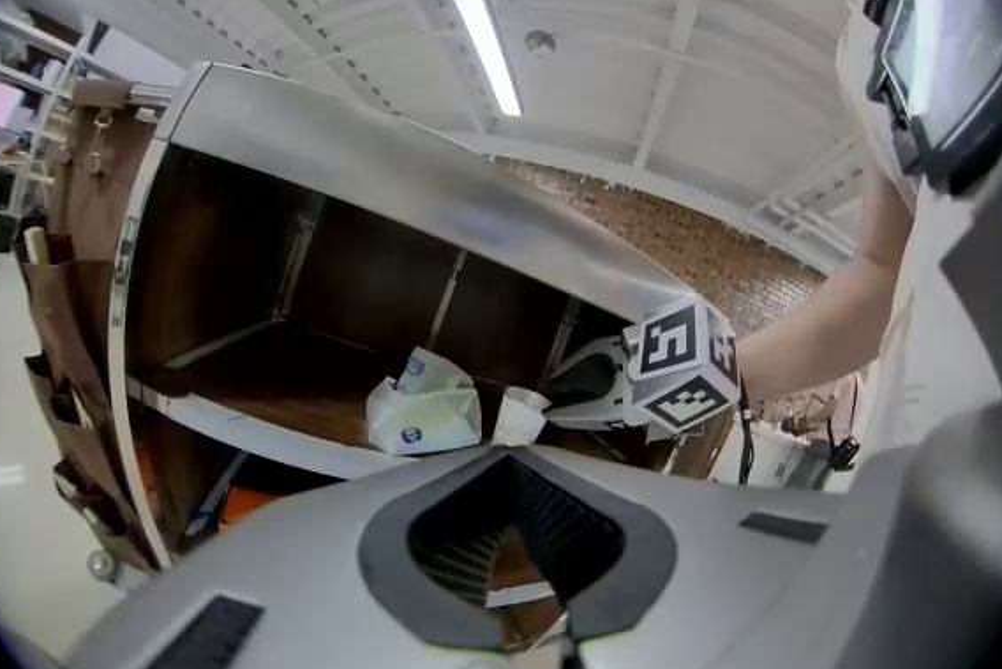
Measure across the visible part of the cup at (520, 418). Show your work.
Actual size ≈ 6.3 cm
Edge pixels: (497, 413), (544, 424)
Size in the image = √((544 - 497)² + (424 - 413)²) = 48 px
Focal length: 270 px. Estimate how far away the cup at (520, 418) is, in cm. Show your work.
Depth = focal length · actual size / size in the image = 270 · 6.3 / 48 = 35.4 cm
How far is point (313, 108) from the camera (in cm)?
15.1
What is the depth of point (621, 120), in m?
1.81
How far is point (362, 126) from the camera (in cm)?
16.8
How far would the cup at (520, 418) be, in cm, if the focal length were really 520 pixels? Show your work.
Depth = focal length · actual size / size in the image = 520 · 6.3 / 48 = 68.2 cm
